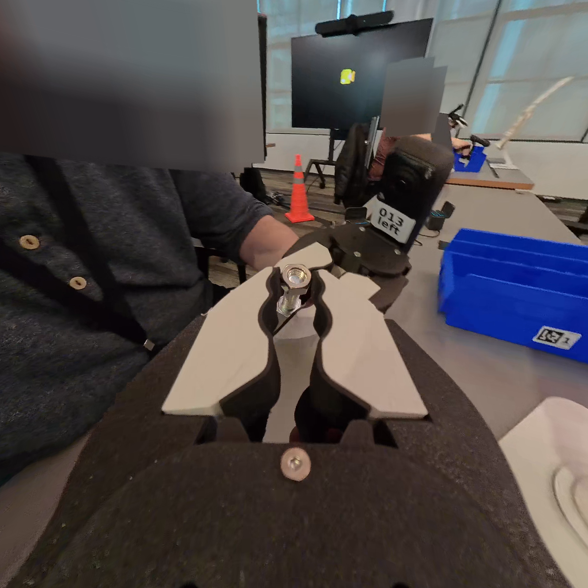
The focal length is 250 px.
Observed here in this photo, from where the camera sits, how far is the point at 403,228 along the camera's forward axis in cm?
21.5

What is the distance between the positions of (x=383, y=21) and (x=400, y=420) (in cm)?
404.4

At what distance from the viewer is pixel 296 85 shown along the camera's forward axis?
341.8 centimetres

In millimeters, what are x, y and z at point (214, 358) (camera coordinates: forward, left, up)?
(76, 24, -20)

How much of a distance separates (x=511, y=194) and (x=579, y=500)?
1.649 meters

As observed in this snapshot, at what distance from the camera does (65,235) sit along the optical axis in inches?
8.60

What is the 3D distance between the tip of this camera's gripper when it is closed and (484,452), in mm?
107

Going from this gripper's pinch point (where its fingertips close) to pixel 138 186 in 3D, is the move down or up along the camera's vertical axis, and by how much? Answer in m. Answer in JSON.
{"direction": "up", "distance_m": 0.110}

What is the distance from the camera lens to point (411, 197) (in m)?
0.188

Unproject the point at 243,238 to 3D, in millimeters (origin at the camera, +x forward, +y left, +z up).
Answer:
(430, 89, 97)

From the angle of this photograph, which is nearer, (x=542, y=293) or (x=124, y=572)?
(x=124, y=572)

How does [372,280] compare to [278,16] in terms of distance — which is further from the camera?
[278,16]

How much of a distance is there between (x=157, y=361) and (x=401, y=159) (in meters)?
0.192

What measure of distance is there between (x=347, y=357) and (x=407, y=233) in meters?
0.176

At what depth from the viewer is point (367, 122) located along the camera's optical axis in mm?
3249

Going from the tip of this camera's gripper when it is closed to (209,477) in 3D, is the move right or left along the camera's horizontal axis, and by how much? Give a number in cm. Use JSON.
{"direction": "left", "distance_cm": 1.7}

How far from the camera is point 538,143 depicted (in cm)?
354.4

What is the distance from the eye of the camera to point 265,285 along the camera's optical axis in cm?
10.9

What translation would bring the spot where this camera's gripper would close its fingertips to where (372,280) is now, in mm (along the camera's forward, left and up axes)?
(54, -61, 0)

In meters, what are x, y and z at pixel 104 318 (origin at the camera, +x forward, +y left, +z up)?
(0.250, 0.192, -0.024)

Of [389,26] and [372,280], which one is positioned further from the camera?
[389,26]

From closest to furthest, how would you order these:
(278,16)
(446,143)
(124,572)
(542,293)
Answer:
(124,572)
(542,293)
(446,143)
(278,16)

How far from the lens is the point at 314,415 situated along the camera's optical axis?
25.1 cm

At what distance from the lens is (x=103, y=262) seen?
24.2cm

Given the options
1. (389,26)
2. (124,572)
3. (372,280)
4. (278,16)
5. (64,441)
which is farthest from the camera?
(278,16)

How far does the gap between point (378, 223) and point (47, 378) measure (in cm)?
32.5

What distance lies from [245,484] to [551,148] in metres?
5.459
